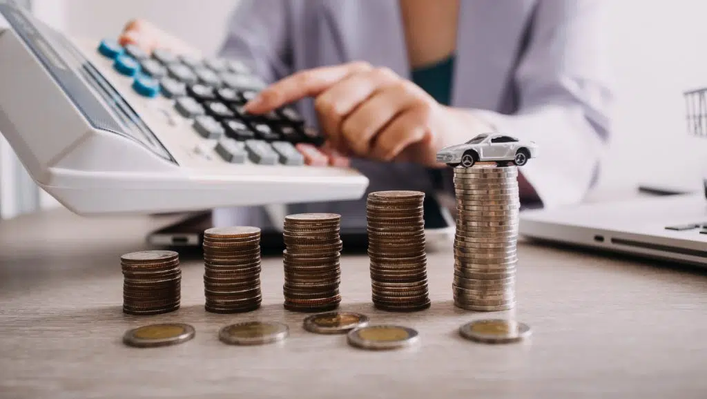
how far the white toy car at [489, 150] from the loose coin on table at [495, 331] around 72 millimeters
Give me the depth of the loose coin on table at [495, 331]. around 308 millimeters
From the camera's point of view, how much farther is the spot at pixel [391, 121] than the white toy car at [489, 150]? around 145 millimeters
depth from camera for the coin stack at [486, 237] around 339 millimeters
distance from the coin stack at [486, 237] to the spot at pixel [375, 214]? around 45 millimeters
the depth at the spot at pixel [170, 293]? around 347 millimeters
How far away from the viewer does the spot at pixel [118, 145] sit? around 355 millimeters
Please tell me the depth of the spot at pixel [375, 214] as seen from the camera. around 349 millimeters
